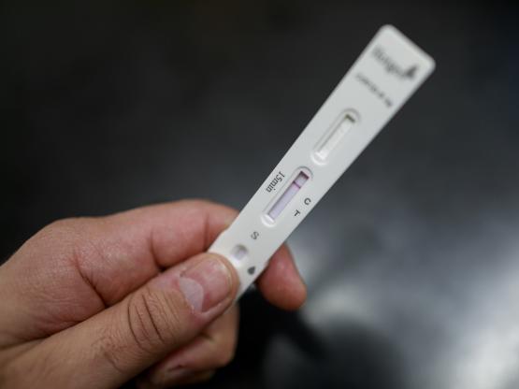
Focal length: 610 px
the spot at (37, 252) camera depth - 7.4 inches
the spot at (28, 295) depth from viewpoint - 7.3 inches
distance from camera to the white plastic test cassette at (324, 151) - 6.3 inches
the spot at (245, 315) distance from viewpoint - 9.3 inches
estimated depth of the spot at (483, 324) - 9.4 inches
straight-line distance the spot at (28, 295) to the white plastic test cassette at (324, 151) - 4.0 inches
